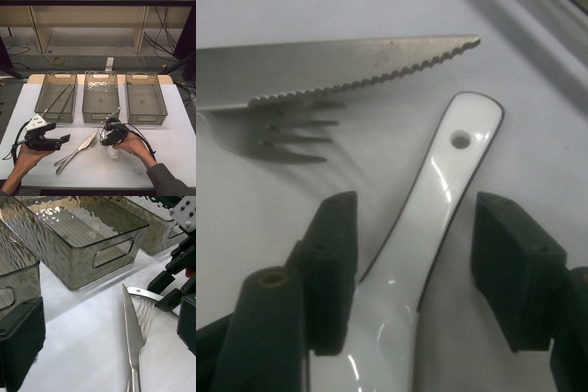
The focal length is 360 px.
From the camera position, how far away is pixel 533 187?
11.2 centimetres

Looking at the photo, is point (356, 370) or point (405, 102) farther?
point (405, 102)

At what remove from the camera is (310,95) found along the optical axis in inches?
4.30

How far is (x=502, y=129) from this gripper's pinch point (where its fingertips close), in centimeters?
4.0

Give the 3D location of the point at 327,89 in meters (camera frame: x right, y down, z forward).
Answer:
(-0.020, -0.032, 0.107)

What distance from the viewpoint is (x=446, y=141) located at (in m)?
0.11

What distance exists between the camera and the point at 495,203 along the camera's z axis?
0.282 ft

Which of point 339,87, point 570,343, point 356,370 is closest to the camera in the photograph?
point 570,343

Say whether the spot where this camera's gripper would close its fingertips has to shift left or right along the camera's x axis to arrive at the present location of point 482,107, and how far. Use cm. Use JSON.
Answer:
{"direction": "right", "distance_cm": 2.2}

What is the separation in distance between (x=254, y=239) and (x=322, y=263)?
0.06 metres

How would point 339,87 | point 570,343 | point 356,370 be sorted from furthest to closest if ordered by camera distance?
point 339,87
point 356,370
point 570,343

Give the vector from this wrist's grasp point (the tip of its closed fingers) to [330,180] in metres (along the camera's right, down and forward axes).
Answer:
(-0.027, -0.012, 0.007)

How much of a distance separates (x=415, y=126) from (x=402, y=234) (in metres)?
0.04

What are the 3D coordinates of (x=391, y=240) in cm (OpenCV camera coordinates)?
(0.0, 1.3, 10.2)

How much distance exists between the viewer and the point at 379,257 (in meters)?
0.10

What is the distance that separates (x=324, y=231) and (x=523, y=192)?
0.07m

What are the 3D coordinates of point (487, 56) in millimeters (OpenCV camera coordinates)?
(32, -47, 120)

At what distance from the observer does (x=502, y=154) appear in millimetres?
114

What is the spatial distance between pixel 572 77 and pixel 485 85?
27 millimetres

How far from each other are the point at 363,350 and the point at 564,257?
5.4 centimetres

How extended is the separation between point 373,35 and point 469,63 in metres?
0.04

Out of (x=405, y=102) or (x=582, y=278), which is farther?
(x=405, y=102)

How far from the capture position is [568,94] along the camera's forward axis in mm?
115

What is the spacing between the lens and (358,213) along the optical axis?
0.12 m

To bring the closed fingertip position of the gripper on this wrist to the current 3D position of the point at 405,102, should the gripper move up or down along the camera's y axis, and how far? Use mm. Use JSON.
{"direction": "up", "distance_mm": 38}

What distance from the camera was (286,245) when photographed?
0.12 metres

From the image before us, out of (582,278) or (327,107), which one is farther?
(327,107)
